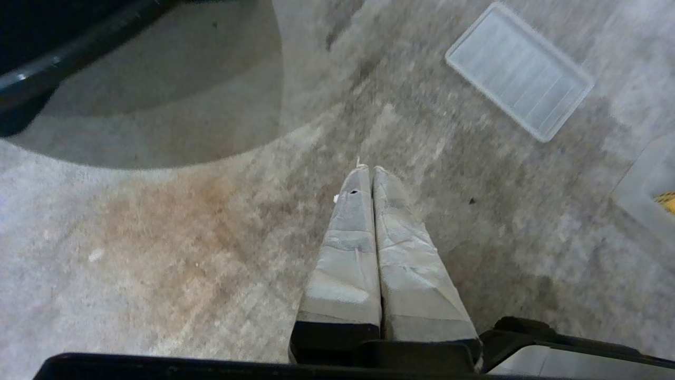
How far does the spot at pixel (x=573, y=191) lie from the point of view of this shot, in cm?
65.8 centimetres
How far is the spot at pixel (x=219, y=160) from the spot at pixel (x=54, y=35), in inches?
17.1 inches
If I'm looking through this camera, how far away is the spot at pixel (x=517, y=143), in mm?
667 millimetres
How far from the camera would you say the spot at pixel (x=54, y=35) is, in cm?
19.6 centimetres
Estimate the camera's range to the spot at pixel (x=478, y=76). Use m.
0.683 metres
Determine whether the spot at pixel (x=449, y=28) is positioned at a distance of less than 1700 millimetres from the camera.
Yes
